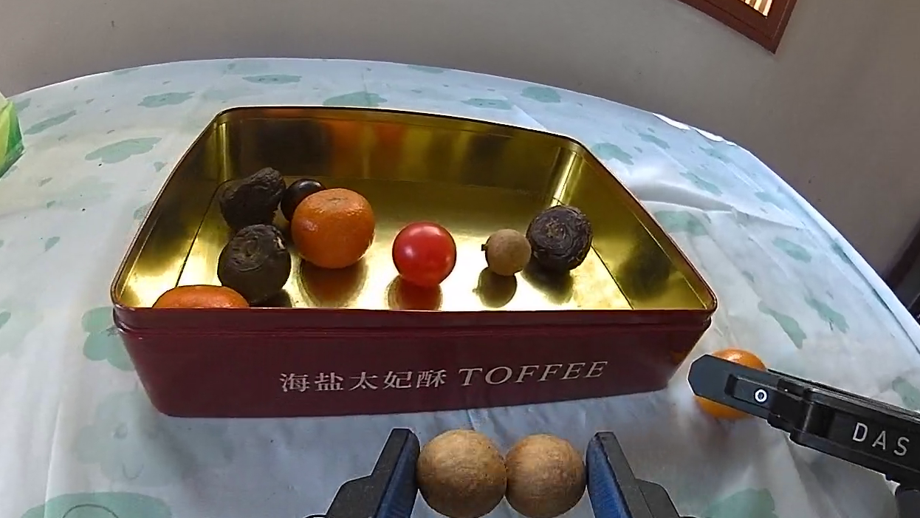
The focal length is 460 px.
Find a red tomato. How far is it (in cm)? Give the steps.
Position in the image: (423, 251)
Endpoints: (424, 222), (424, 287)
Size in the image = 287 − 222 = 65 px
Actual size ≈ 3.0 cm
Distance = focal length × actual size ÷ size in the image = 460 × 3.0 ÷ 65 = 21.2 cm
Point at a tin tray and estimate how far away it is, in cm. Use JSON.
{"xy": [349, 341], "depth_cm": 13.0}
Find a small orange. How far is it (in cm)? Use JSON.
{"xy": [333, 224], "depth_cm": 19.2}
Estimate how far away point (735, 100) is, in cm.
78.5
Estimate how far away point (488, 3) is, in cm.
56.9
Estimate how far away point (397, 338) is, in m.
0.14
